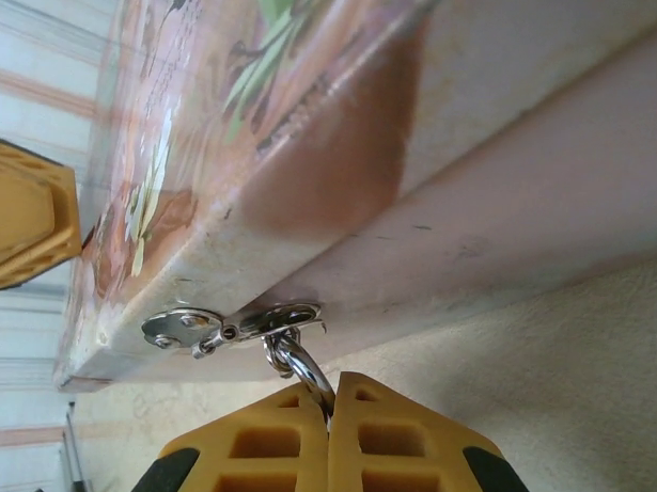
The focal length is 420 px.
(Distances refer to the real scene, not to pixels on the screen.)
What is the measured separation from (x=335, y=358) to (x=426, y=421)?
8.5 cm

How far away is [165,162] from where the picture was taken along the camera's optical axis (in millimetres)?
80

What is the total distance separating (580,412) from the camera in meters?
0.09

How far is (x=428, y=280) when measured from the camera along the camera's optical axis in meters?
0.08

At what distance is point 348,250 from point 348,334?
0.06m

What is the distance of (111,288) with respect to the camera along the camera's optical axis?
0.10 meters

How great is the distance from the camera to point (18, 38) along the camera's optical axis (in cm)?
62.2

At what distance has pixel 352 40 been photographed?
36mm

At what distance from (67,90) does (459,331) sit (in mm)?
754

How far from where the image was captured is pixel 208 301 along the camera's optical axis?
76mm

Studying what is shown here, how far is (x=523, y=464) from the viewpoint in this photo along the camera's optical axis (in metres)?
0.10

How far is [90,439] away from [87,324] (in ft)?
1.61

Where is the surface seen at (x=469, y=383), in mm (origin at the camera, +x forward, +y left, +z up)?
(113, -38, -37)

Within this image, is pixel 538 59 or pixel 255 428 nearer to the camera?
pixel 538 59

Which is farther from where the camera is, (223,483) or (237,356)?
(237,356)

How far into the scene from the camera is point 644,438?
8.1cm

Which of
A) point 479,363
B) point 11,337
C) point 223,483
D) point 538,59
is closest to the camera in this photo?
point 538,59

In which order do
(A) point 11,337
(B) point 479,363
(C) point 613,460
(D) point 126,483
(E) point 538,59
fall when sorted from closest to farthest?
(E) point 538,59
(C) point 613,460
(B) point 479,363
(D) point 126,483
(A) point 11,337

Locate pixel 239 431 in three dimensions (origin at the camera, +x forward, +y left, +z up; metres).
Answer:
(0.070, 0.015, -0.031)

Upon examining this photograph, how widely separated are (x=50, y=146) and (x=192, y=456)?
743 mm

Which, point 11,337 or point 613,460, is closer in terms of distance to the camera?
point 613,460

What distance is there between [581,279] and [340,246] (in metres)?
0.06

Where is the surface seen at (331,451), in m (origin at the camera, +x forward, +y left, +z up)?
(0.063, 0.000, -0.031)
